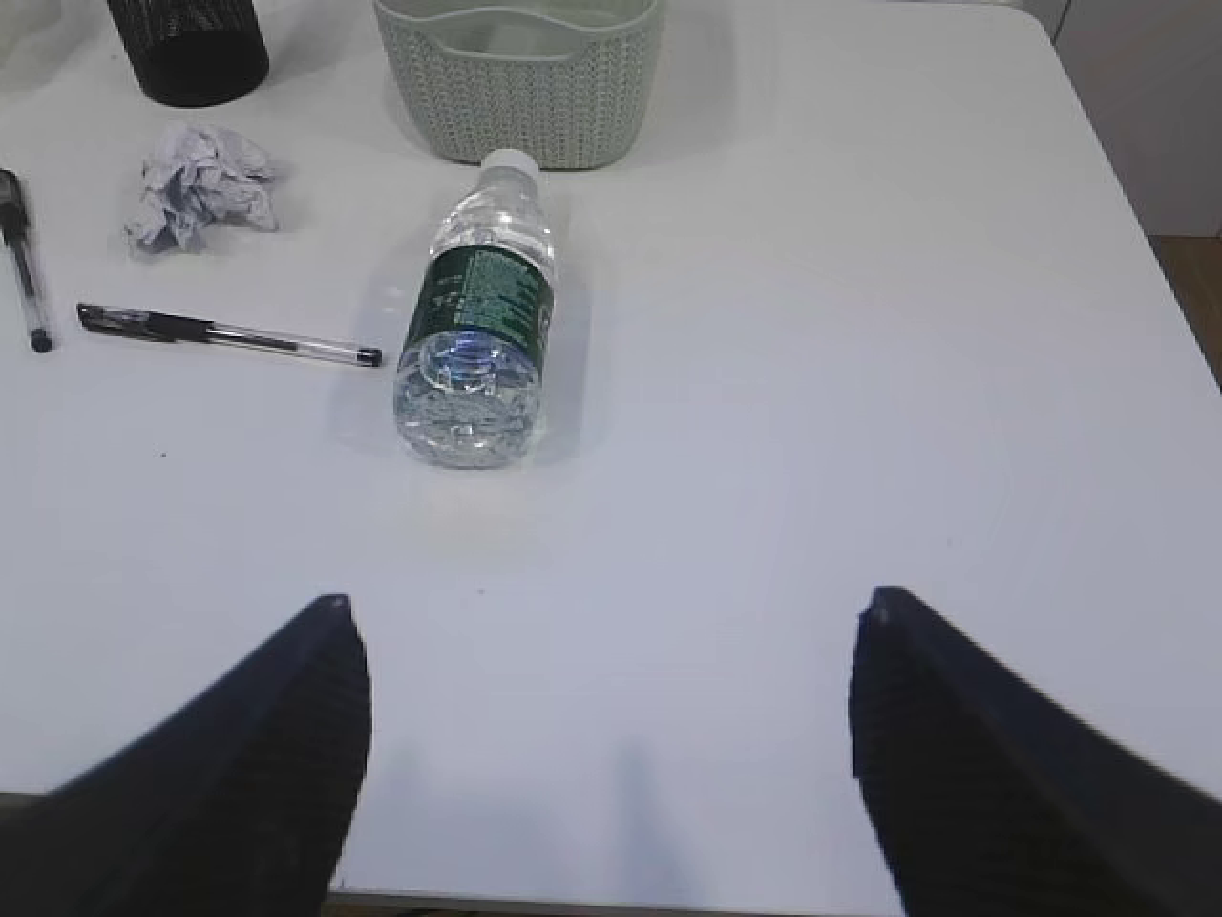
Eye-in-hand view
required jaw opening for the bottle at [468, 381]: 2 in
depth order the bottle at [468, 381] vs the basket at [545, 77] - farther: the basket
